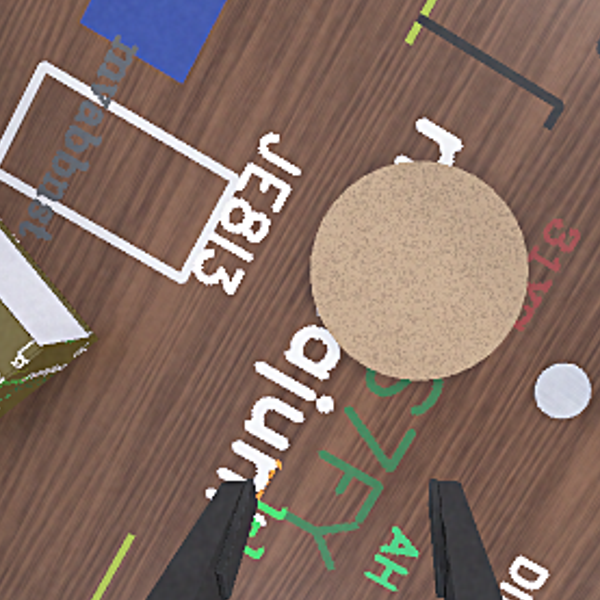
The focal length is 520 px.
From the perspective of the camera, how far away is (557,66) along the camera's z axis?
0.647 feet

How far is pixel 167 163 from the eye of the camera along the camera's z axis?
230mm

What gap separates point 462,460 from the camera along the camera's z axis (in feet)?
0.687

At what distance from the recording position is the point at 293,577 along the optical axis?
22.6 centimetres

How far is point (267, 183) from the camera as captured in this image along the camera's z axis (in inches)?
8.74

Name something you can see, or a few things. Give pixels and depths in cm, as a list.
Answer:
- coaster (419, 269): 20.7 cm
- coin (562, 390): 19.8 cm

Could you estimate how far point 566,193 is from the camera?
198mm

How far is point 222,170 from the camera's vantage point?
225 millimetres
